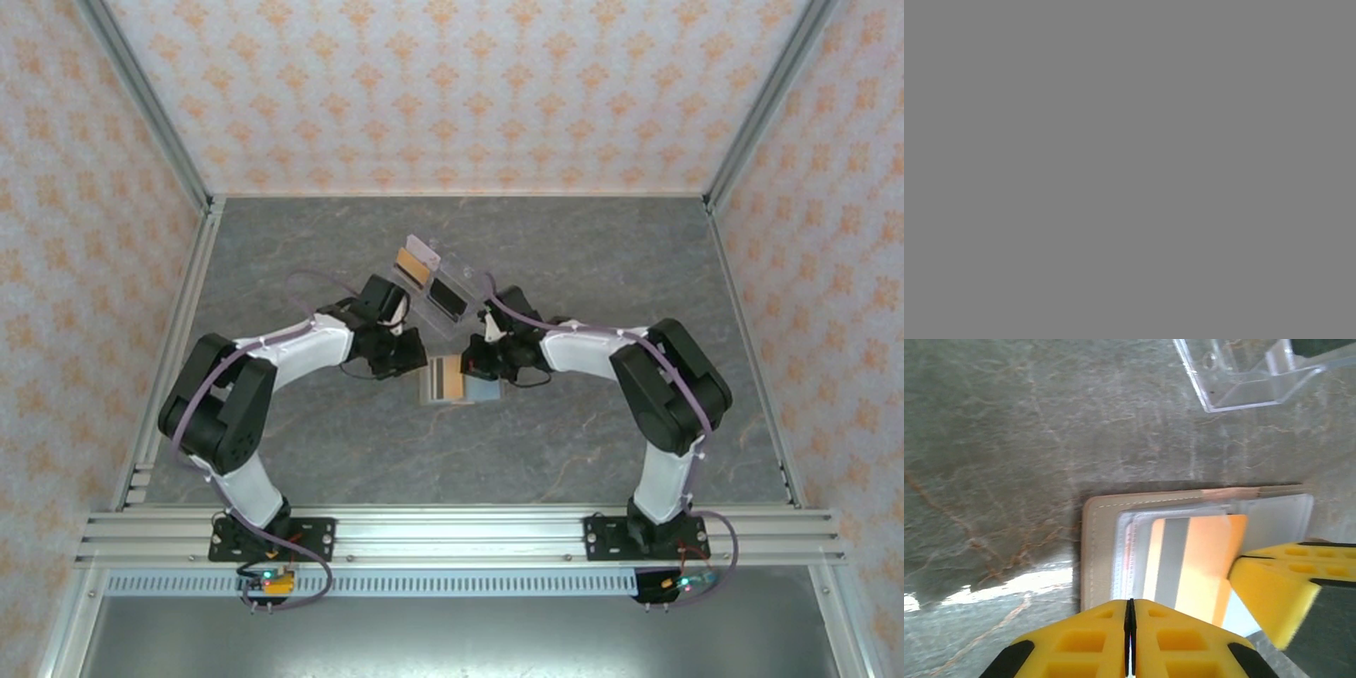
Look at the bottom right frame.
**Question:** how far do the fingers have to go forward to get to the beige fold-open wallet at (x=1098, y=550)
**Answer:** 27 millimeters

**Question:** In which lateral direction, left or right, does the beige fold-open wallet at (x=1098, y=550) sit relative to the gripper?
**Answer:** Left

